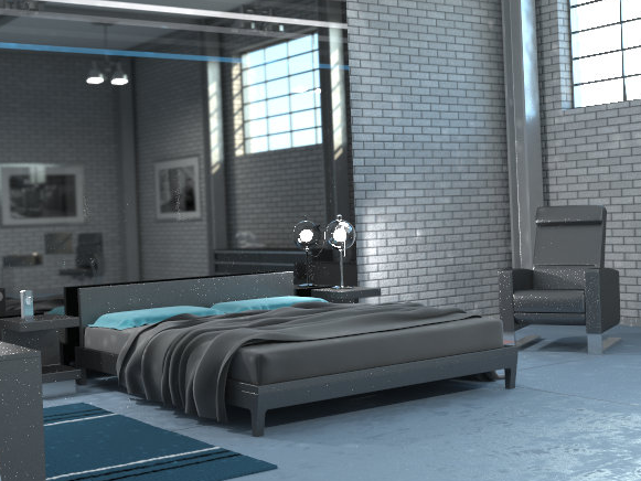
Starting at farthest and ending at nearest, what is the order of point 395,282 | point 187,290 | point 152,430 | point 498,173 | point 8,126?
point 498,173 → point 395,282 → point 187,290 → point 8,126 → point 152,430

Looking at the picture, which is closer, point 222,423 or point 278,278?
point 222,423

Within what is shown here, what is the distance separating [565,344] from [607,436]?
3196 millimetres

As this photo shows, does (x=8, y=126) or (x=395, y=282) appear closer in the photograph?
(x=8, y=126)

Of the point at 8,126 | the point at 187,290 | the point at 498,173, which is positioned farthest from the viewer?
the point at 498,173

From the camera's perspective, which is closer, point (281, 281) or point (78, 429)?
point (78, 429)

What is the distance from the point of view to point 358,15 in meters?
8.60

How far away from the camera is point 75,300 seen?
268 inches

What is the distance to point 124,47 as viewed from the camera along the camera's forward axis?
7034mm

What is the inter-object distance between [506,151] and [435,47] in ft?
4.35

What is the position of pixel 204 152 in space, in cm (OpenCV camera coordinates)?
(-89, -67, 746)

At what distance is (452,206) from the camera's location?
9.29 metres

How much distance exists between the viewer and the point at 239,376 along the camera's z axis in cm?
511

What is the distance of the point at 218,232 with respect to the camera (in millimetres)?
7533

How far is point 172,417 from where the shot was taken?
216 inches

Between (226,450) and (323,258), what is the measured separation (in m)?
3.67

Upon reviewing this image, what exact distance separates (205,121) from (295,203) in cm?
105

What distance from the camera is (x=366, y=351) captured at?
5406 millimetres

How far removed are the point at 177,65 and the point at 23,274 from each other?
1964 millimetres

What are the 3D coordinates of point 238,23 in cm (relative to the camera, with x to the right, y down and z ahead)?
(-64, -171, 765)

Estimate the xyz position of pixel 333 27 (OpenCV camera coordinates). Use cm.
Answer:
(11, -180, 823)

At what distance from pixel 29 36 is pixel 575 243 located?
4.54 meters

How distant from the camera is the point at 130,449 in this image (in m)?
4.69
